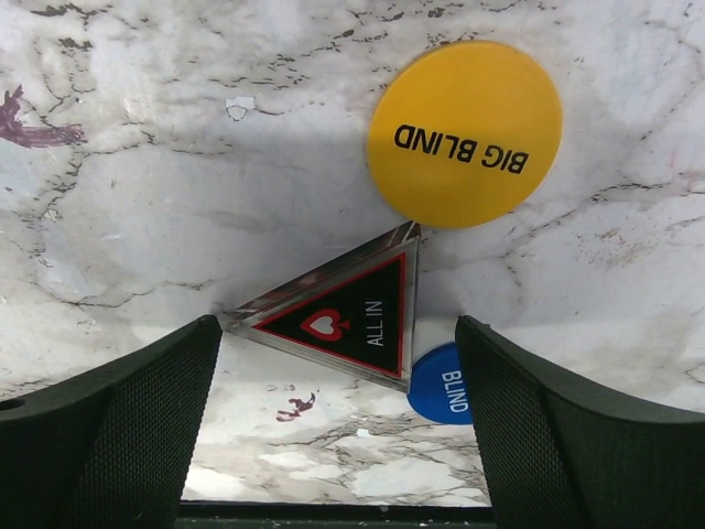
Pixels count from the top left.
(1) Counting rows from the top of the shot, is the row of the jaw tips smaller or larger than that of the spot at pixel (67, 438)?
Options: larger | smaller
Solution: smaller
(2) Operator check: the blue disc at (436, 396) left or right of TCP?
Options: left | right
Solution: right
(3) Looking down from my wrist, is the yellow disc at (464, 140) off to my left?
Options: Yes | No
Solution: No
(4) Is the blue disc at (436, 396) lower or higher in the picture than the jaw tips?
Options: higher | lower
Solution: lower
